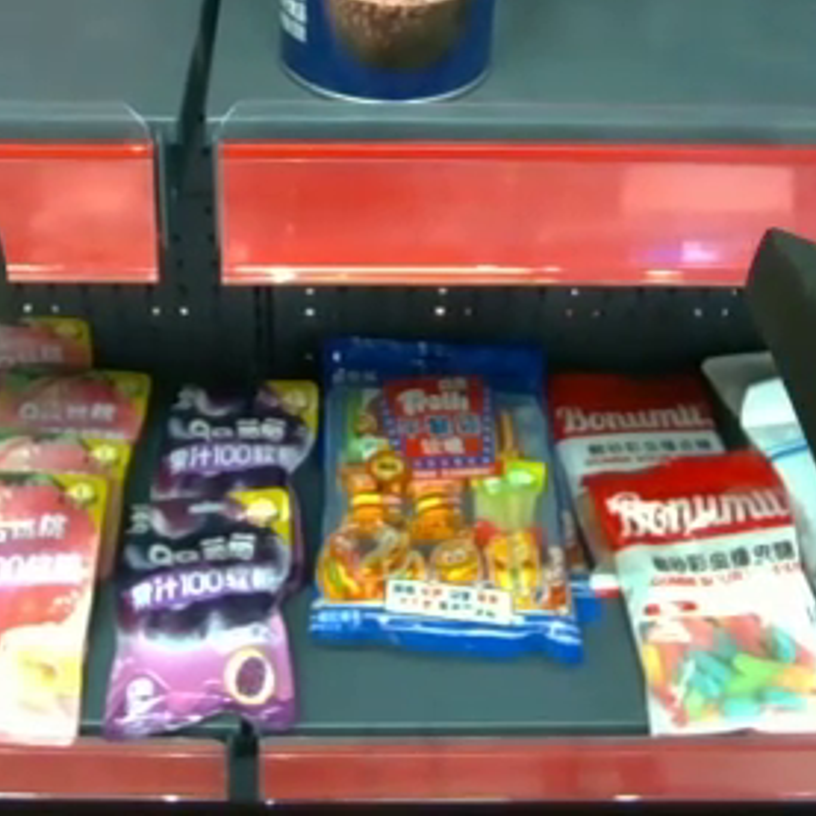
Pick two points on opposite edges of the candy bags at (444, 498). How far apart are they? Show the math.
Actual size: about 14.9 cm
Edge pixels: (329, 491), (558, 505)
Size in the image = sqrt((558 - 329)^2 + (505 - 491)^2) = 229 px
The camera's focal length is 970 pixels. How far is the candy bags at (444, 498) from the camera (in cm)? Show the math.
Distance = focal length * actual size / size in the image = 970 * 14.9 / 229 = 63.1 cm
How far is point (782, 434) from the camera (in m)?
0.64
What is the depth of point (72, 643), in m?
0.56
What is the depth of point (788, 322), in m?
0.12
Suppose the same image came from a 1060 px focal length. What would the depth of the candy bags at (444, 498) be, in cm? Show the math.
Distance = focal length * actual size / size in the image = 1060 * 14.9 / 229 = 69.0 cm
